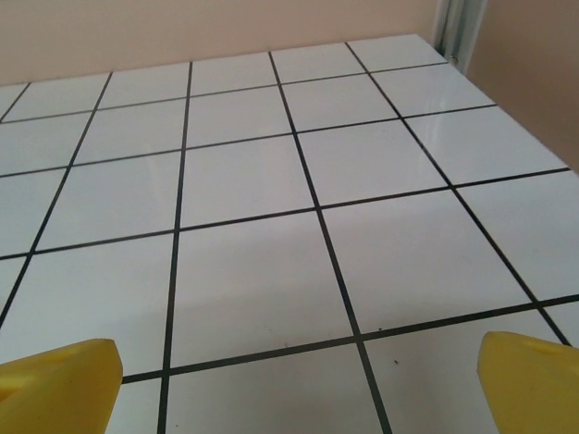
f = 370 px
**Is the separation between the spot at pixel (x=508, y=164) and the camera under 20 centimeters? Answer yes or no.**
No.

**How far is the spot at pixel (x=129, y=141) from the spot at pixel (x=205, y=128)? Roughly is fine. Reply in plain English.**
Measured in 3D, the distance from the spot at pixel (x=129, y=141) to the spot at pixel (x=205, y=128) is 7 centimeters.

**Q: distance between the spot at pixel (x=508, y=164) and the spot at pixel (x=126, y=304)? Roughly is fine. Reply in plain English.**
Straight-line distance, the spot at pixel (x=508, y=164) to the spot at pixel (x=126, y=304): 29 centimeters.

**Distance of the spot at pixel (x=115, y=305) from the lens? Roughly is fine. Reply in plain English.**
Seen from the camera, the spot at pixel (x=115, y=305) lies at a depth of 21 centimeters.

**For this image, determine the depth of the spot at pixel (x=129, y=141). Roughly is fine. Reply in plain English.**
The estimated depth of the spot at pixel (x=129, y=141) from the camera is 34 centimeters.

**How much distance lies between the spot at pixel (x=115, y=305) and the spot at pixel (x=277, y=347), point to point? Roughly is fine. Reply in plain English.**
The distance from the spot at pixel (x=115, y=305) to the spot at pixel (x=277, y=347) is 10 centimeters.

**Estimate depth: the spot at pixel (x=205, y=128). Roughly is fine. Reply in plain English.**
From the lens, the spot at pixel (x=205, y=128) is about 35 centimeters away.

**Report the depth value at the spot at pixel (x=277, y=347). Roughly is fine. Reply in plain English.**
In this image, the depth of the spot at pixel (x=277, y=347) is roughly 19 centimeters.

